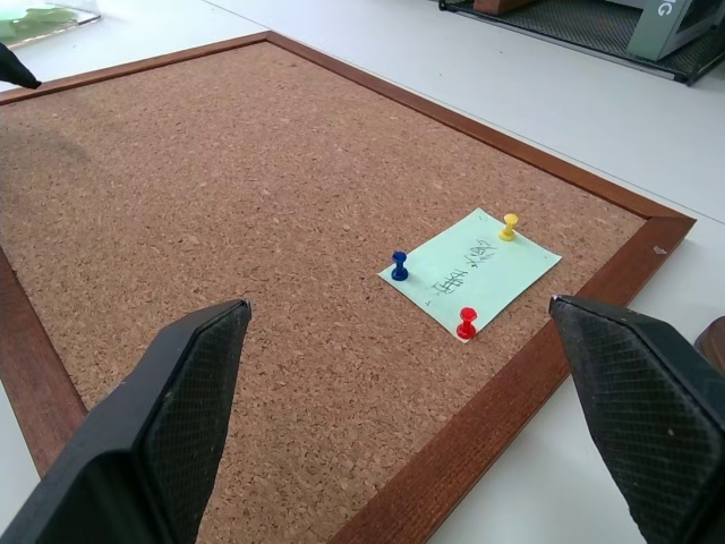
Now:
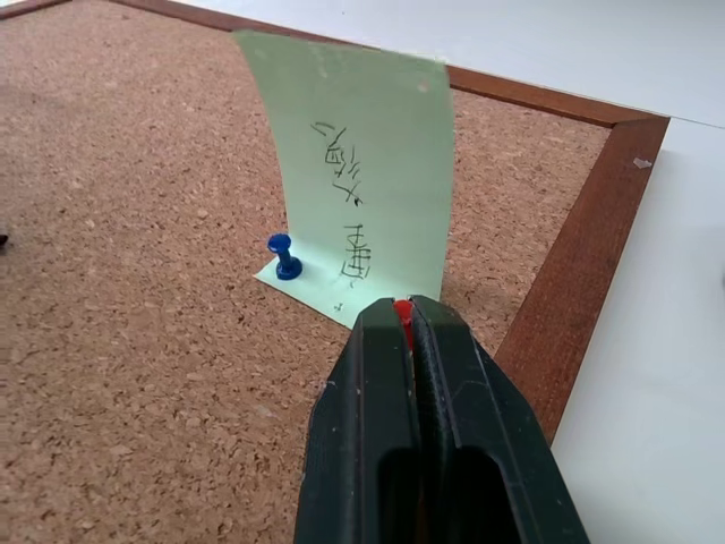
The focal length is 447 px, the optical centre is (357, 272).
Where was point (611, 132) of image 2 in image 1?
[645, 222]
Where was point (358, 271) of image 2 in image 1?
[445, 289]
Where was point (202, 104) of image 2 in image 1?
[348, 147]
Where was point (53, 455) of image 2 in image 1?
[263, 346]
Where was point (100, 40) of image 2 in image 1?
[275, 81]
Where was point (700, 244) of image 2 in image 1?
[691, 316]
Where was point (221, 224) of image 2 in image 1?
[358, 237]
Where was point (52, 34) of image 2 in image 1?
[242, 72]
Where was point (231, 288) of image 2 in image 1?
[362, 278]
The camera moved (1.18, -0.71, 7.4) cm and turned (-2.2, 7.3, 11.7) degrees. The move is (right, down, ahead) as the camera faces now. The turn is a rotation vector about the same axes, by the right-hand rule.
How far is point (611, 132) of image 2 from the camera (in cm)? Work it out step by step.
Match in image 1: (645, 222)
Lens distortion: small
Without the rotation = (645, 222) rotated by (2.2, -7.3, -11.7) degrees = (556, 160)
Parallax in x = 556 - 611 = -55 px
Pixels from centre = 556 - 357 = 199 px
Depth = (focal length · move right - pixels from centre · move ahead) / parallax = (447 · 1.18 - 199 · 7.4) / (-55) = (527.46 - 1472.6) / (-55) = -945.14 / (-55) = 17.2 cm
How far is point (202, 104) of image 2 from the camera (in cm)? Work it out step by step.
Match in image 1: (348, 147)
Lens distortion: small
Without the rotation = (348, 147) rotated by (2.2, -7.3, -11.7) degrees = (263, 137)
Parallax in x = 263 - 202 = 61 px
Pixels from centre = 263 - 357 = -94 px
Depth = (focal length · move right - pixels from centre · move ahead) / parallax = (447 · 1.18 - (-94) · 7.4) / 61 = (527.46 - (-695.6)) / 61 = 1223.06 / 61 = 20.1 cm
